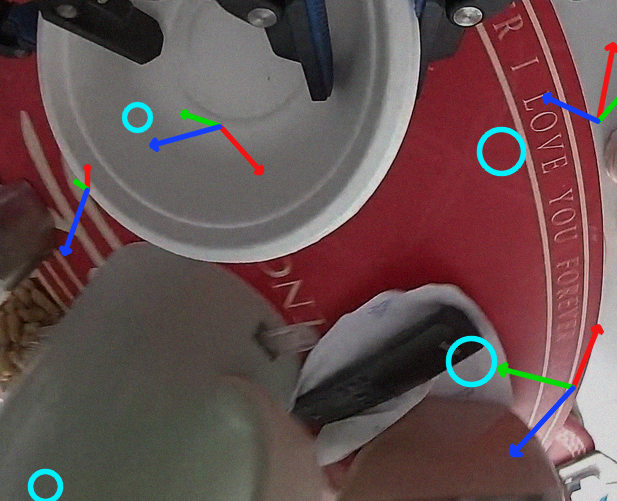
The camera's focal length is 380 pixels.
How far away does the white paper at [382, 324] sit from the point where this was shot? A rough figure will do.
The estimated depth of the white paper at [382, 324] from the camera is 20 centimeters.
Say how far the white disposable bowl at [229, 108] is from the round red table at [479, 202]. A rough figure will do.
The distance of the white disposable bowl at [229, 108] from the round red table at [479, 202] is about 12 centimeters.
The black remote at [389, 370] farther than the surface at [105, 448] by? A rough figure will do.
Relative to the camera, the black remote at [389, 370] is deeper than the surface at [105, 448] by 7 centimeters.
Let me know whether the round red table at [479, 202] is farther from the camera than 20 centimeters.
nope
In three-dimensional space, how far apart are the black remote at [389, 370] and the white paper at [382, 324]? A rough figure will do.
Measured point to point, the black remote at [389, 370] and the white paper at [382, 324] are 3 centimeters apart.
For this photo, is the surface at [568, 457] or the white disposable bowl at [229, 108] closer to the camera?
Of the surface at [568, 457] and the white disposable bowl at [229, 108], the lower depth value goes to the white disposable bowl at [229, 108].
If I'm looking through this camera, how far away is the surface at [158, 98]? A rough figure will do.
The camera depth at the surface at [158, 98] is 14 centimeters.
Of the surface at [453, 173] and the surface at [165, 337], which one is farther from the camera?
Of the surface at [165, 337] and the surface at [453, 173], the camera is farther from the surface at [165, 337].
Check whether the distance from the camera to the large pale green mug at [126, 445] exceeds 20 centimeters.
nope
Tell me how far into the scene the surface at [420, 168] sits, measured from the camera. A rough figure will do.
The estimated depth of the surface at [420, 168] from the camera is 15 centimeters.
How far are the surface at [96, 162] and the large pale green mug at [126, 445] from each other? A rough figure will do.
The straight-line distance between the surface at [96, 162] and the large pale green mug at [126, 445] is 12 centimeters.
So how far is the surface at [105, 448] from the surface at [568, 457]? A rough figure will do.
As the crow flies, the surface at [105, 448] to the surface at [568, 457] is 61 centimeters.
